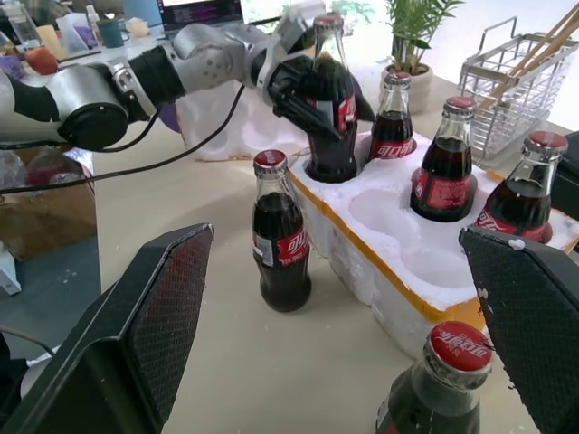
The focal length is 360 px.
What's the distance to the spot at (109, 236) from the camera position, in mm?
503 mm
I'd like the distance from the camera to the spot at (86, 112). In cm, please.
33.6 cm
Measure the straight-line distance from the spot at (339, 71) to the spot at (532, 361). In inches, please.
11.8 in
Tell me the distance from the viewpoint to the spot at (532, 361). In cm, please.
7.0 cm
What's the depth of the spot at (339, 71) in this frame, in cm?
32.4 cm
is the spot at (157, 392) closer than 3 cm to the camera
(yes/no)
No
